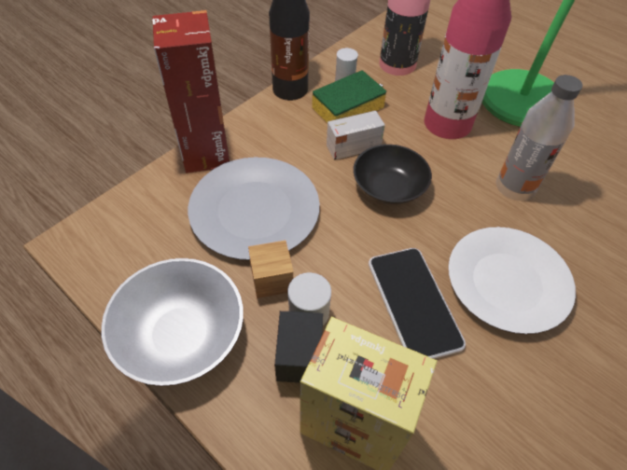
camera-to-cylinder seen at [310, 295] distance - 58.0 cm
deeper object, the point at [438, 76] vs the point at [275, 375] - the point at [438, 76]
further back: the box seen at [191, 88] or the point at [73, 139] - the point at [73, 139]
the point at [416, 390] z distance from camera - 41.9 cm
distant one of the point at [510, 274], the point at [488, 162] - the point at [488, 162]
the point at [371, 325] camera range - 61.7 cm
